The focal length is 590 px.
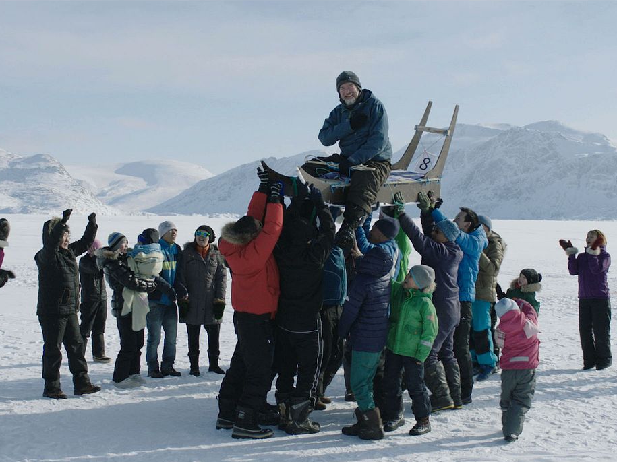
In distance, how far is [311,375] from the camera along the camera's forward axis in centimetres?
523

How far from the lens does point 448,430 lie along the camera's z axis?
17.1ft

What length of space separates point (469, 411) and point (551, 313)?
655 cm

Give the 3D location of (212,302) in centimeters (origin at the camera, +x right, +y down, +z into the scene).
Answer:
(-115, 86, 707)

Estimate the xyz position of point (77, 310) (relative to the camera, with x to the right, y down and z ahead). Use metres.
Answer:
(-2.39, 0.83, 6.17)

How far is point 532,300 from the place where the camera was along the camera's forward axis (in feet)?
23.6

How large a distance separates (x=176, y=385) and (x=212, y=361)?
2.09 ft

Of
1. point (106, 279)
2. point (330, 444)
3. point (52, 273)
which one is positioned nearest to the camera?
point (330, 444)

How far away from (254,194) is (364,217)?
1.03 metres

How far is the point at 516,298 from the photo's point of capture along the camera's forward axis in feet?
23.4

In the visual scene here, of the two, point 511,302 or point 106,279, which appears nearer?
point 511,302

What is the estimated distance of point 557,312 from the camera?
11.7m

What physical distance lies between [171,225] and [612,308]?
9.41 meters

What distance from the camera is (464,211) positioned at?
20.5 feet

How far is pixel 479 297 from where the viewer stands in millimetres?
6826

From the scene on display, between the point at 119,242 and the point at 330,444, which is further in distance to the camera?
the point at 119,242

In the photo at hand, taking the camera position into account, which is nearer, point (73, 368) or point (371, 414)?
point (371, 414)

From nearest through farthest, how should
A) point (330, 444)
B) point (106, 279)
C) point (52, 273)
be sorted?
point (330, 444)
point (52, 273)
point (106, 279)

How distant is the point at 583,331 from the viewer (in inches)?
299

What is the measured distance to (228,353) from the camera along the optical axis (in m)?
8.26

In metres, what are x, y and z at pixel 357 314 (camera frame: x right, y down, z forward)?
(0.42, 0.72, 5.09)

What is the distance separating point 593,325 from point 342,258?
159 inches

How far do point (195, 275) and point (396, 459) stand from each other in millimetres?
3436
